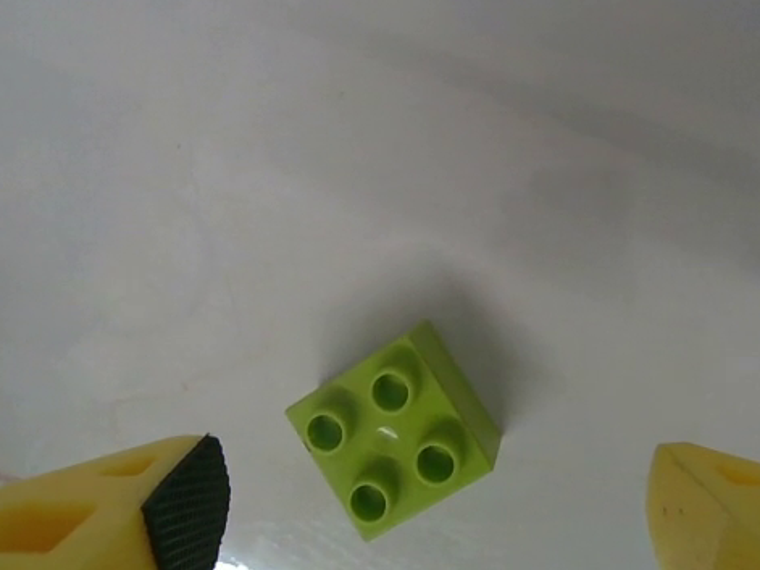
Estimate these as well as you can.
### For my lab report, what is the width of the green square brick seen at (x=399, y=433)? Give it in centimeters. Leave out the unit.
3.5

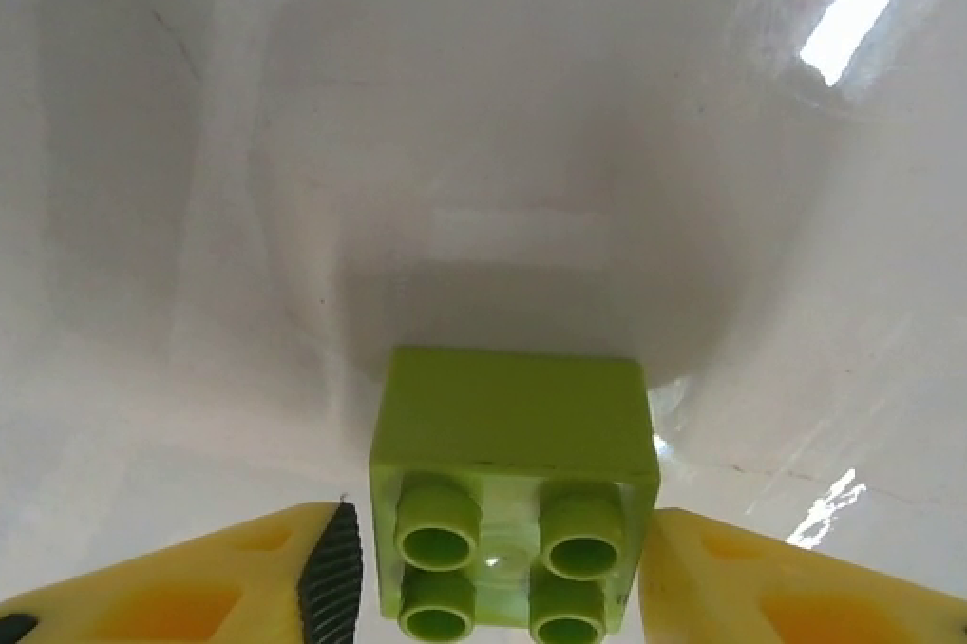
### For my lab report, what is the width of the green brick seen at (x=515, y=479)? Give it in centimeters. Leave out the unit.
3.1

